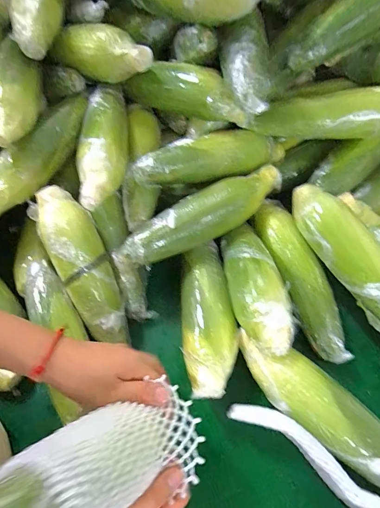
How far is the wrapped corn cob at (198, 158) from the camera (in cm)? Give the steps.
Endpoints: (131, 171), (278, 143)
Physical size ≈ 20.8 cm
Apparent size = sqrt((278 - 131)^2 + (171 - 143)^2) = 150 px
Focal length ≈ 330 px
Depth = focal length * physical size / apparent size = 330 * 20.8 / 150 = 45.8 cm
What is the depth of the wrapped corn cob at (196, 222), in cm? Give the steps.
Endpoints: (113, 259), (281, 177)
Physical size ≈ 24.8 cm
Apparent size = sqrt((281 - 113)^2 + (259 - 177)^2) = 187 px
Depth = focal length * physical size / apparent size = 330 * 24.8 / 187 = 43.8 cm
